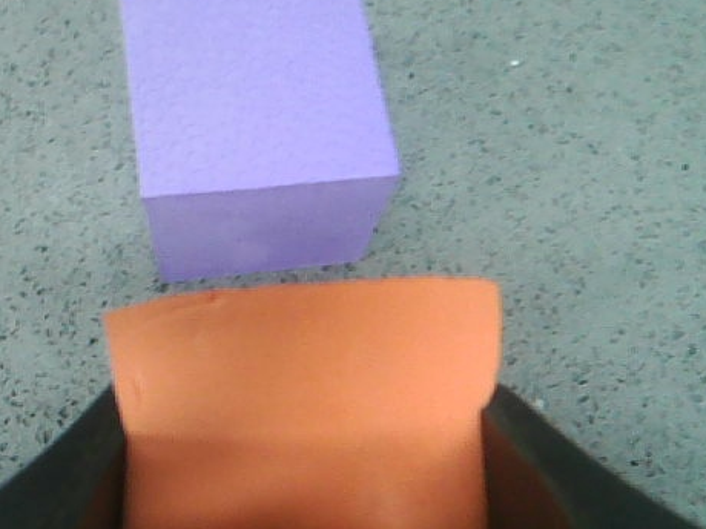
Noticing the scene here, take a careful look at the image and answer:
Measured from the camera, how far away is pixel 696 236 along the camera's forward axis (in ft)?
0.831

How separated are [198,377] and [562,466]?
47 mm

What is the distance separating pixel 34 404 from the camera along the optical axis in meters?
0.202

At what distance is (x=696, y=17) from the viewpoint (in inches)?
11.31

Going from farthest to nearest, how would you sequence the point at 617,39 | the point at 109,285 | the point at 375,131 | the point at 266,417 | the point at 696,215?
the point at 617,39 → the point at 696,215 → the point at 109,285 → the point at 375,131 → the point at 266,417

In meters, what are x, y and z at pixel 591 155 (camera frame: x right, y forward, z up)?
(0.080, 0.259, 0.037)

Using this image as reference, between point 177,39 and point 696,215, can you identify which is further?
point 696,215

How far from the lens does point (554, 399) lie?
22.6 centimetres

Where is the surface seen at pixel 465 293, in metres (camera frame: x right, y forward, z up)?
(0.016, 0.109, -0.004)

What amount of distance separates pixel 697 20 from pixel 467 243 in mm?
131

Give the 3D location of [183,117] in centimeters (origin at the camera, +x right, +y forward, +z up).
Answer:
(-3.9, 17.3, 3.4)

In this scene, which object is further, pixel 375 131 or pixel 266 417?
pixel 375 131

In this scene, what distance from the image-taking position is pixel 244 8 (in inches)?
7.35

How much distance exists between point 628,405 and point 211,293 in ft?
0.550

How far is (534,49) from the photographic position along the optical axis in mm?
271

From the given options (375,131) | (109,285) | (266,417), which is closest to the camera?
(266,417)

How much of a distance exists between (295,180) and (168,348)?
0.258 feet

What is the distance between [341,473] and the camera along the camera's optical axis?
101 millimetres

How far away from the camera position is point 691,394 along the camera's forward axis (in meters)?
0.233

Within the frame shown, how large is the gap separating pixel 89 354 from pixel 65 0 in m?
0.123

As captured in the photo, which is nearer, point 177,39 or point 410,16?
point 177,39

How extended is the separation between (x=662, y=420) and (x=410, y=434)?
0.152m

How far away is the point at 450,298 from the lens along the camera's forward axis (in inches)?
4.26
